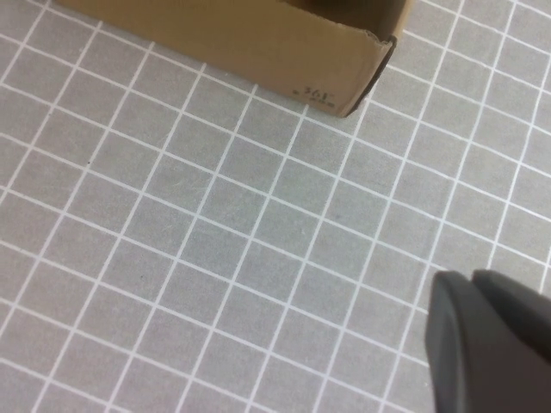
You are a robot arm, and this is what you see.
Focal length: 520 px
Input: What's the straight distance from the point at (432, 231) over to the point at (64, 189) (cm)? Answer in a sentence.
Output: The segment joining the point at (432, 231) and the point at (64, 189) has a length of 30.6 cm.
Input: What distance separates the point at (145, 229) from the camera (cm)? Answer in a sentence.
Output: Seen from the camera, the point at (145, 229) lies at a depth of 41.6 cm.
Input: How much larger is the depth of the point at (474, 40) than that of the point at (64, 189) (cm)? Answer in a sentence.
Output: Compared with the point at (64, 189), the point at (474, 40) is farther from the lens by 7.4 cm.
